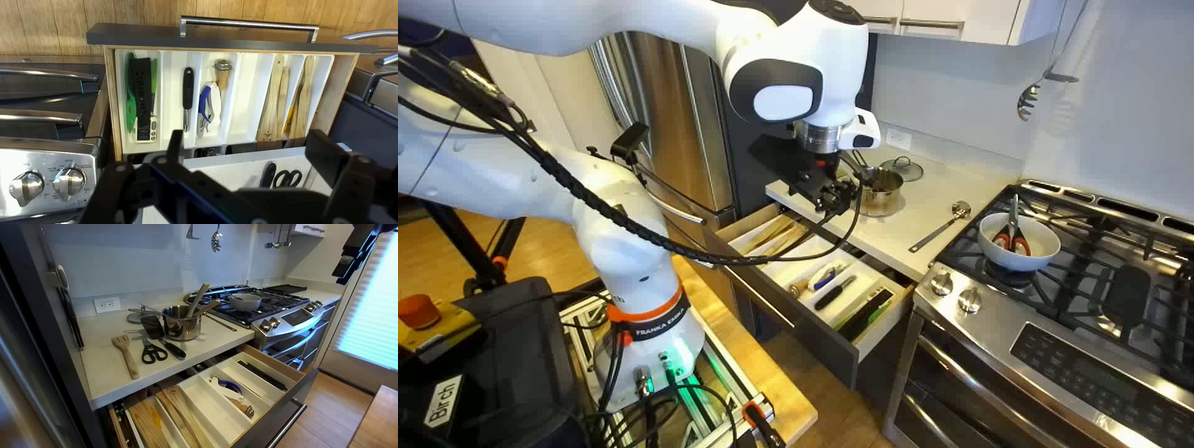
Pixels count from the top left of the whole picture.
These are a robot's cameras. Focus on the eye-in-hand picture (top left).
**the slender black-handled utensil at (187, 90) or the spot at (277, 49) nearer to camera**
The spot at (277, 49).

**camera to the smooth off-white counter at (231, 174) distance pls
Use centimeters. No need to be exact.**
64 cm.

**I'd like the distance from the camera to the spot at (89, 169). Use centimeters. No need to be exact.**
46 cm.

**how far between the smooth off-white counter at (231, 174) and the slender black-handled utensil at (187, 90)
Use centimeters. No need to be exact.**
27 cm.

